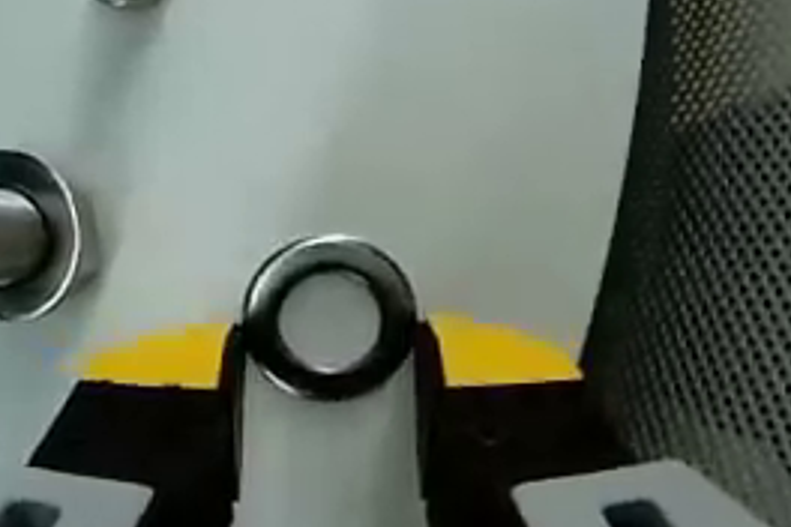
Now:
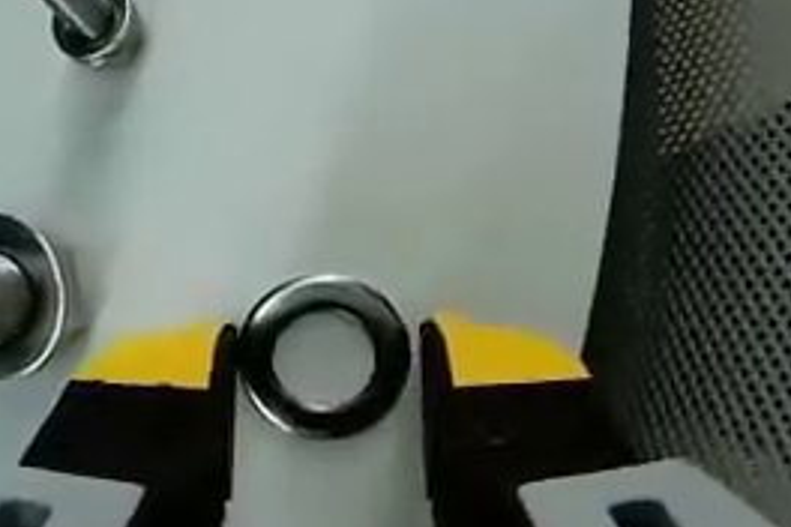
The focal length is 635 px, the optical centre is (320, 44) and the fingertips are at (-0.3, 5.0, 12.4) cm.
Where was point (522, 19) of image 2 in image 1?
out of view
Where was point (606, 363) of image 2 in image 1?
[604, 358]
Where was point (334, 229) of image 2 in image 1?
[344, 189]
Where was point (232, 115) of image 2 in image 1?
[251, 63]
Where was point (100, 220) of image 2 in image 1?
[116, 162]
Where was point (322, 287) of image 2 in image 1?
[329, 248]
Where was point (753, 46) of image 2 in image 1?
[763, 28]
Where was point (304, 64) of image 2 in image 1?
[323, 18]
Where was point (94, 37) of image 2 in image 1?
out of view
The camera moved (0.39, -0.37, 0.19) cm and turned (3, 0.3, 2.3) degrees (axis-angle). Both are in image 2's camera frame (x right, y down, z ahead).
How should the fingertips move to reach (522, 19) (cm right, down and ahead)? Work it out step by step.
In image 1: out of view, so can't triangulate
Depth by eye ~ 14.6 cm
Right of the camera ~ 4.8 cm
Down from the camera ~ -0.6 cm
From the fingertips = (right, down, depth) - fingertips = (4.8, -0.6, 14.6) - (-0.3, 5.0, 12.4) = (5.1, -5.6, 2.2) cm
Between the fingers? no
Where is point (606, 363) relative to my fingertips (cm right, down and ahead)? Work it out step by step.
In image 1: (604, 358)
Lens distortion: too large to triangulate
Depth by eye ~ 13.5 cm
Right of the camera ~ 7.3 cm
Down from the camera ~ 8.1 cm
From the fingertips = (right, down, depth) - fingertips = (7.3, 8.1, 13.5) - (-0.3, 5.0, 12.4) = (7.6, 3.1, 1.1) cm
Between the fingers? no
